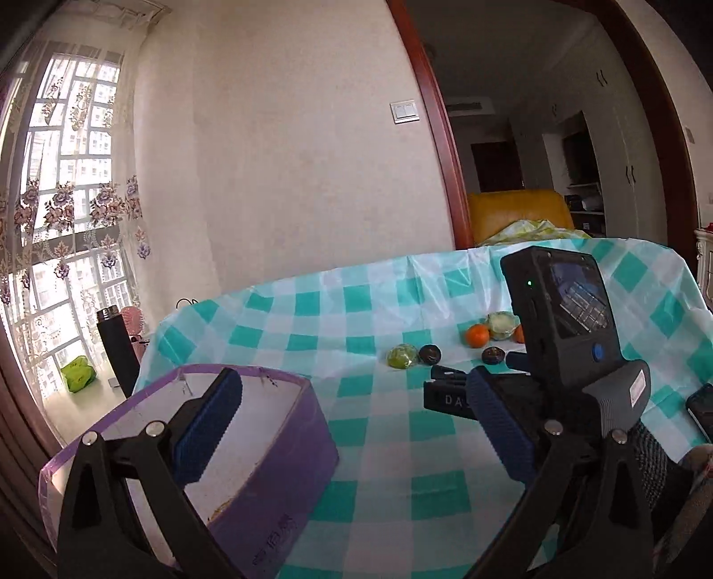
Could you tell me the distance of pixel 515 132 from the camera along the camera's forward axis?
3.121m

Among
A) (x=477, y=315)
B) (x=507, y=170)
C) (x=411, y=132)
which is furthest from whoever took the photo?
(x=507, y=170)

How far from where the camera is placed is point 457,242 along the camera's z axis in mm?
884

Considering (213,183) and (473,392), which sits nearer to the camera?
(473,392)

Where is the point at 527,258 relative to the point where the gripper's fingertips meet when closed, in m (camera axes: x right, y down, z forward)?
(0.097, -0.054, 0.002)

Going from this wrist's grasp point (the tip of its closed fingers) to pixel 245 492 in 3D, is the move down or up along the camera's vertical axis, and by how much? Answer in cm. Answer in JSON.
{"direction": "down", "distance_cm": 9.6}

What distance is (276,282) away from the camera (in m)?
0.640

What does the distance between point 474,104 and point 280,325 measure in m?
4.585

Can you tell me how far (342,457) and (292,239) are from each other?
86.5cm

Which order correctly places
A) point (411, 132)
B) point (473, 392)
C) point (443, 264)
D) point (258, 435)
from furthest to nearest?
1. point (411, 132)
2. point (443, 264)
3. point (258, 435)
4. point (473, 392)

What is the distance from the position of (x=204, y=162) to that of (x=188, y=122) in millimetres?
185

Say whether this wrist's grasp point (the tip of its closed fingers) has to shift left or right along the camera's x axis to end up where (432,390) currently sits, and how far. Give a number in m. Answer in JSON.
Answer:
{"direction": "right", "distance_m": 0.050}

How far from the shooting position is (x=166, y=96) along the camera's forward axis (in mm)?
695

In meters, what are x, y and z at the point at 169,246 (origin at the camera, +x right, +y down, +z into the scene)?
(-0.720, -0.183, 0.878)

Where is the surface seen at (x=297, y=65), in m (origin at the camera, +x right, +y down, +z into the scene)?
(-0.233, -0.918, 0.809)

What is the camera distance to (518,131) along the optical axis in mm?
3009

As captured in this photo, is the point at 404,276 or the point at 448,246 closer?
the point at 404,276

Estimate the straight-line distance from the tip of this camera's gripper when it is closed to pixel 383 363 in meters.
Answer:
0.383

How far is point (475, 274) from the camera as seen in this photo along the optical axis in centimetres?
54.9

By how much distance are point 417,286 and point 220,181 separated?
2.713 ft

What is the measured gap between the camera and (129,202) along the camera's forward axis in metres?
0.789

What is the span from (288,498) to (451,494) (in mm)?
155

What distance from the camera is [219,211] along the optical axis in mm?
891

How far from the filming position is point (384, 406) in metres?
0.375

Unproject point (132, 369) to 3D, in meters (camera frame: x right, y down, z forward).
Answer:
(-0.443, 0.152, 0.397)

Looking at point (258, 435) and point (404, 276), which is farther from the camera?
point (404, 276)

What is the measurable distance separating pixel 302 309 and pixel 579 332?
54.9cm
